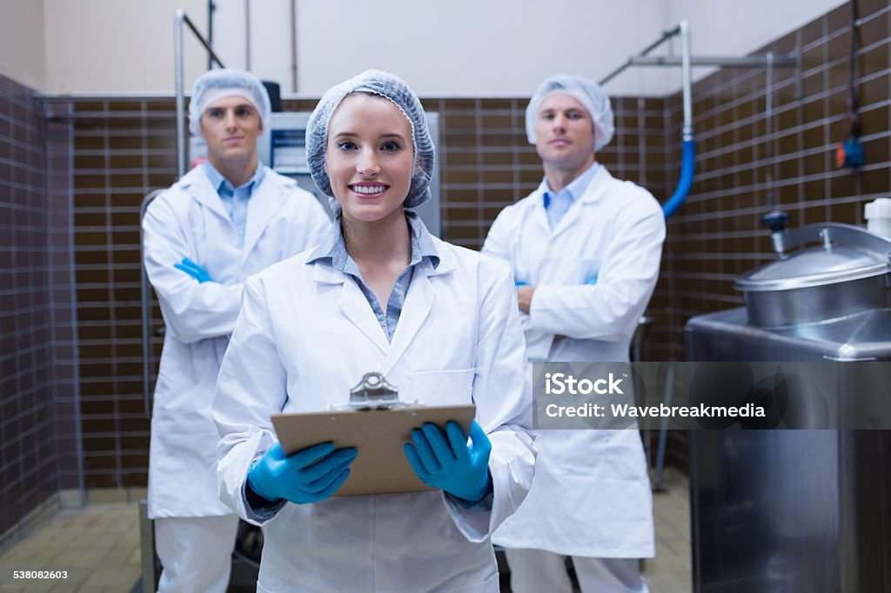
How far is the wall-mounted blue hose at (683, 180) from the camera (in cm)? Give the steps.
Edge pixels: (694, 139), (669, 217)
Physical size: about 27.5 cm
Apparent size = sqrt((694 - 669)^2 + (217 - 139)^2) = 82 px
Focal length: about 800 px
Depth = focal length * physical size / apparent size = 800 * 27.5 / 82 = 268.3 cm
